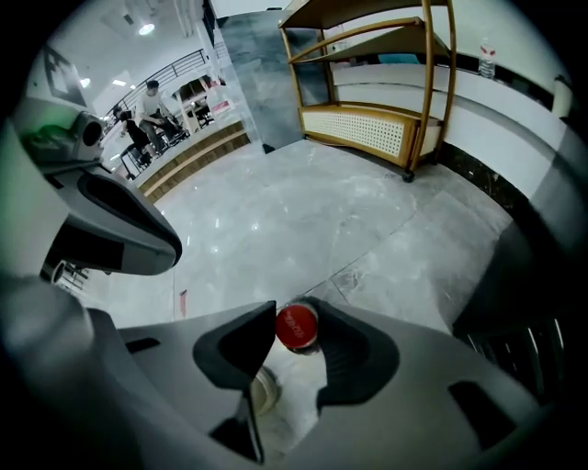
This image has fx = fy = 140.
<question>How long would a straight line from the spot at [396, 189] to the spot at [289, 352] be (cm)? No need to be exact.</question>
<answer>About 51cm.</answer>
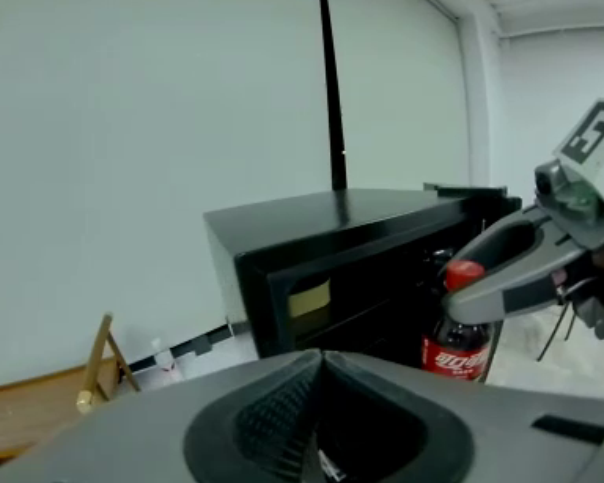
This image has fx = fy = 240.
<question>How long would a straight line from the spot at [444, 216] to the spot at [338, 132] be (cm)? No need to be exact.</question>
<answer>About 103cm.</answer>
